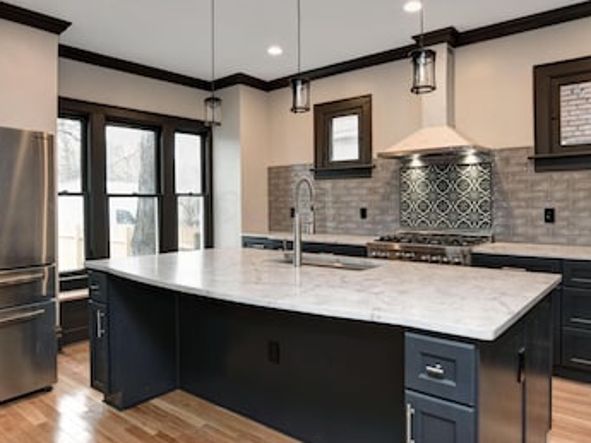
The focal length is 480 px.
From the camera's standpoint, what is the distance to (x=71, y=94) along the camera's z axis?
4.50 meters

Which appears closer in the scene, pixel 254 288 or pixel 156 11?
pixel 254 288

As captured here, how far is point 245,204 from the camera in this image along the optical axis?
18.7 ft

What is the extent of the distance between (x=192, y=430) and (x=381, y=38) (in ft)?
11.9

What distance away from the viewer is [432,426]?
5.15ft

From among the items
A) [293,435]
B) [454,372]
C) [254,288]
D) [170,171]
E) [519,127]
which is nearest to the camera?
[454,372]

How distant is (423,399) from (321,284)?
71cm

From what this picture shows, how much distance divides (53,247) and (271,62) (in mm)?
2965

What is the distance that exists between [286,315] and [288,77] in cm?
386

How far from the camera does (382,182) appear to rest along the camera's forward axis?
499cm

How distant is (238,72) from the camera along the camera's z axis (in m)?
5.49

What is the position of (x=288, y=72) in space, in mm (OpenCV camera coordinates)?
(-84, -1748, 5527)

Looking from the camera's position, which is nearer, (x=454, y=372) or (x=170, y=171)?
(x=454, y=372)

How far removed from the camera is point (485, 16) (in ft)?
12.7

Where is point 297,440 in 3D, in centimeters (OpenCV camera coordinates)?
(1, 115, 254)

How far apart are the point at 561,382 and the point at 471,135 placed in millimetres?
2153

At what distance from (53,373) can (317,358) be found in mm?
2000

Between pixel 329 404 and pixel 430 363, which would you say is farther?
pixel 329 404

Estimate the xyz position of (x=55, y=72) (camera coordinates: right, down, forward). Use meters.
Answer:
(-1.98, -1.23, 3.87)

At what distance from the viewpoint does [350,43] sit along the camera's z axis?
4.56 metres

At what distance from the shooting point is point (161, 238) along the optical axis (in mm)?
5389

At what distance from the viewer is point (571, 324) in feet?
11.1

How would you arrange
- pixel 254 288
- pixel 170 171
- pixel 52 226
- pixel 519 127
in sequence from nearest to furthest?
pixel 254 288
pixel 52 226
pixel 519 127
pixel 170 171
